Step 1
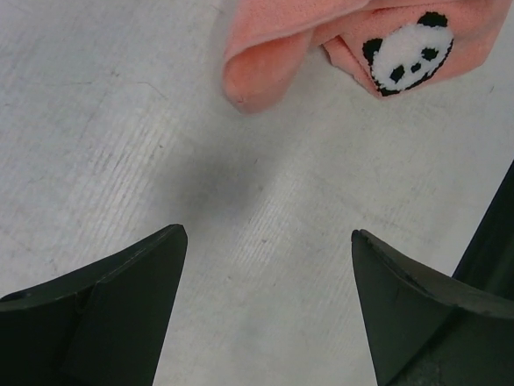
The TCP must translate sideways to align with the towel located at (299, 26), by 15 millimetres right.
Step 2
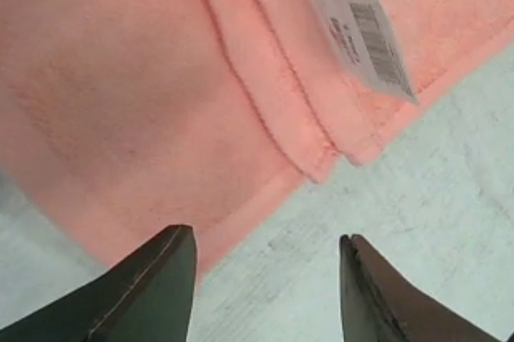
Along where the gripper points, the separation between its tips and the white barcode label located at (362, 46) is 66 millimetres.
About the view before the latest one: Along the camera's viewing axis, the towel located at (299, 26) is 194 millimetres out.
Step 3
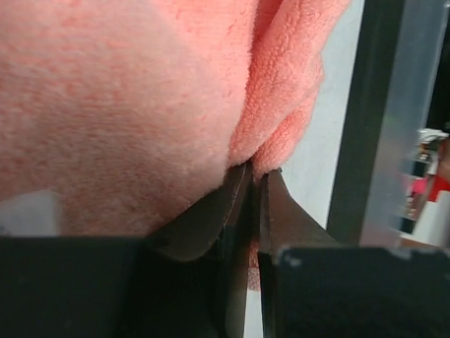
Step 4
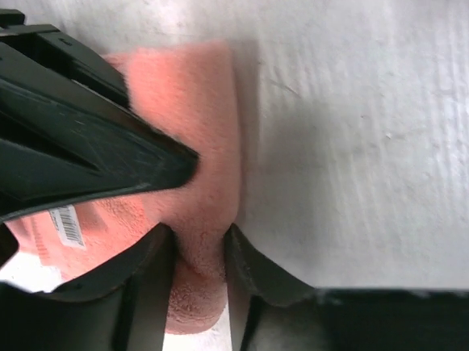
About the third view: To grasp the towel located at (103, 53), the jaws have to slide left.
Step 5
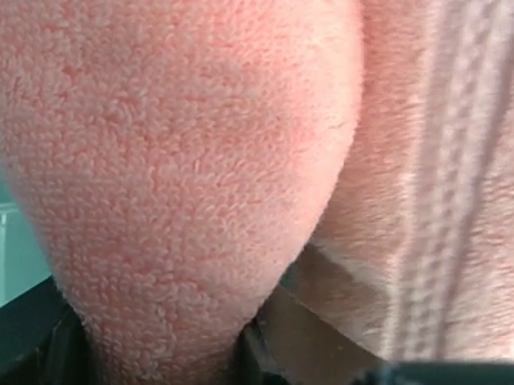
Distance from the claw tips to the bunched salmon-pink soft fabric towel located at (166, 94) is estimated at 75 millimetres.
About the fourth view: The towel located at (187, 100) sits 63 millimetres from the gripper's fingertips.
